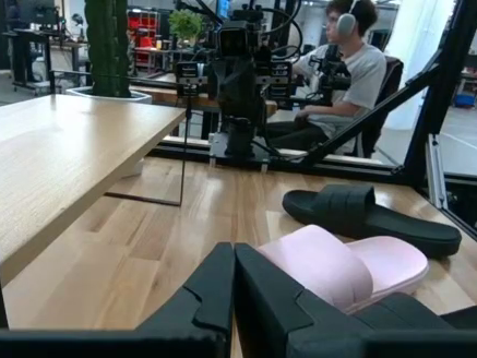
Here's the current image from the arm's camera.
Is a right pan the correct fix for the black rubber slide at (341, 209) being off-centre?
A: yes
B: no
A
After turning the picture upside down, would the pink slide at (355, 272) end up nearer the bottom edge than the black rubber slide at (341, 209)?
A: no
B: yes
A
